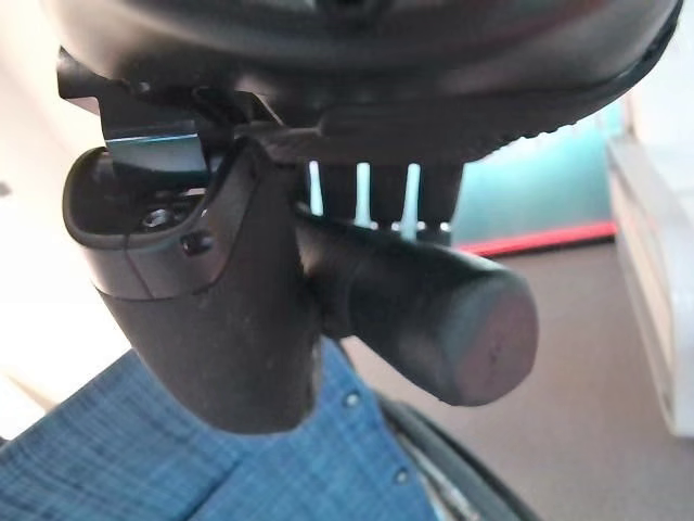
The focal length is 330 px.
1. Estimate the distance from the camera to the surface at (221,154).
approx. 0.064 meters
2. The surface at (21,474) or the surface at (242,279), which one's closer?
the surface at (242,279)
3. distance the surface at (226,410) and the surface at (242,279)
approx. 0.032 meters
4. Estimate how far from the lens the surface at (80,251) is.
approx. 0.057 meters
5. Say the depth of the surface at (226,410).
approx. 0.074 meters
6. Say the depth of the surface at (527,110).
approx. 0.057 meters
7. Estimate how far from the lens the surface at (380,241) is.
approx. 0.087 meters
